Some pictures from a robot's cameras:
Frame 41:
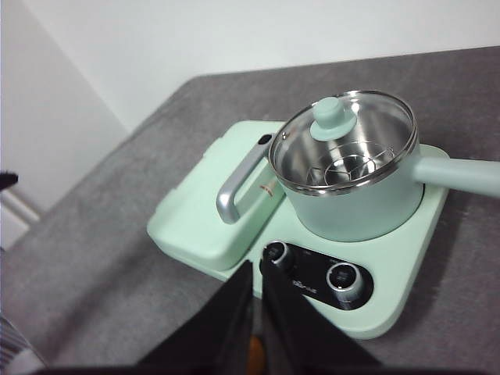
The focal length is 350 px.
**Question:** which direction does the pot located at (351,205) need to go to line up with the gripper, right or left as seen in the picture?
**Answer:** left

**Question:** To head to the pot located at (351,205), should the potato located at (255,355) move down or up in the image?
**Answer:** up

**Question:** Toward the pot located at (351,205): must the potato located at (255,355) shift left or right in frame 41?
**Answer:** right

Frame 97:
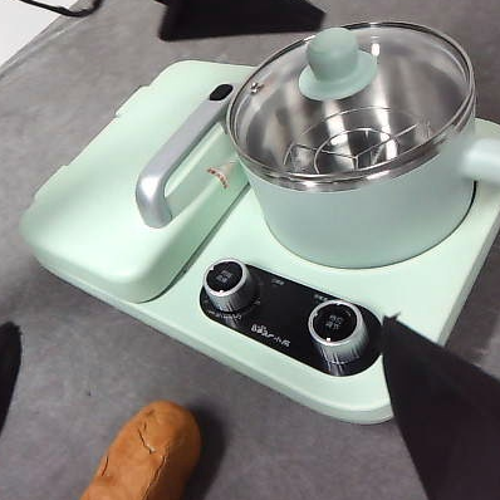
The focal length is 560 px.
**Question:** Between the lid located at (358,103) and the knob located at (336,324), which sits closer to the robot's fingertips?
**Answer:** the knob

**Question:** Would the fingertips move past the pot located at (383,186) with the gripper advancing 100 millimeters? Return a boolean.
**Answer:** false

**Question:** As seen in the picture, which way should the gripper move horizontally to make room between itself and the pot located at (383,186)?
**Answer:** left

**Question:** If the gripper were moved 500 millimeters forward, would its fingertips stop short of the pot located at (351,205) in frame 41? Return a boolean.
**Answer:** false

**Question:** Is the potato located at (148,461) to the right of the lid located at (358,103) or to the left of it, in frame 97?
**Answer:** left

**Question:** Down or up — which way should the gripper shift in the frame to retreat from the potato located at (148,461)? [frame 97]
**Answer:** up

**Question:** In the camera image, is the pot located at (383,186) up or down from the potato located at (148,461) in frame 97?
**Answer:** up

